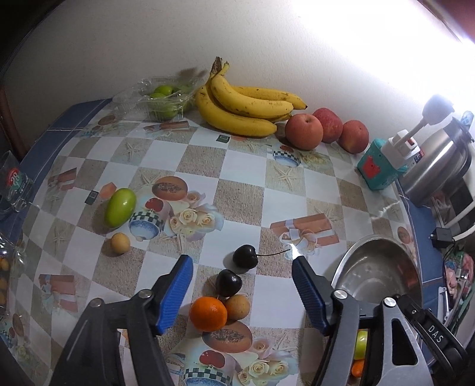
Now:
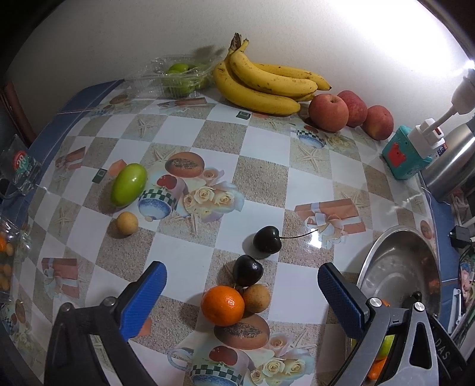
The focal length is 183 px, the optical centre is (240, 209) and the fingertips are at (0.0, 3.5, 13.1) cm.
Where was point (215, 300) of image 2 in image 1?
[201, 308]
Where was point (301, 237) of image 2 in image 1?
[276, 253]
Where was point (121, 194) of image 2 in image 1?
[114, 216]
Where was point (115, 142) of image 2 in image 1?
[105, 165]
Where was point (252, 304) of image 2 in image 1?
[233, 311]
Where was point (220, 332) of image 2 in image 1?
[207, 338]
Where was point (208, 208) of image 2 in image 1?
[192, 229]
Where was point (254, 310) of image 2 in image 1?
[236, 317]
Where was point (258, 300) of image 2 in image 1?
[239, 308]
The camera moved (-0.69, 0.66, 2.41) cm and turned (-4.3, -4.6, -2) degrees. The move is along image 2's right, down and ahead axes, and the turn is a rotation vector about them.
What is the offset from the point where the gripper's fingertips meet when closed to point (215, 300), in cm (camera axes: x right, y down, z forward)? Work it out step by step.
In image 1: (201, 308)
Lens distortion: too large to triangulate
Depth by eye ≈ 12.9 cm
Right of the camera ≈ -1.9 cm
Down from the camera ≈ 7.1 cm
Offset = (right, down, depth) - fingertips = (-1.9, 7.1, 12.9) - (0.0, 3.5, 13.1) = (-1.9, 3.6, -0.2) cm
Between the fingers? no
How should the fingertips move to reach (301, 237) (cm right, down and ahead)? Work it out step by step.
In image 1: (276, 253)
Lens distortion: too large to triangulate
Depth by eye ≈ 19.0 cm
Right of the camera ≈ 6.6 cm
Down from the camera ≈ 3.2 cm
Offset = (right, down, depth) - fingertips = (6.6, 3.2, 19.0) - (0.0, 3.5, 13.1) = (6.6, -0.3, 5.9) cm
Between the fingers? no
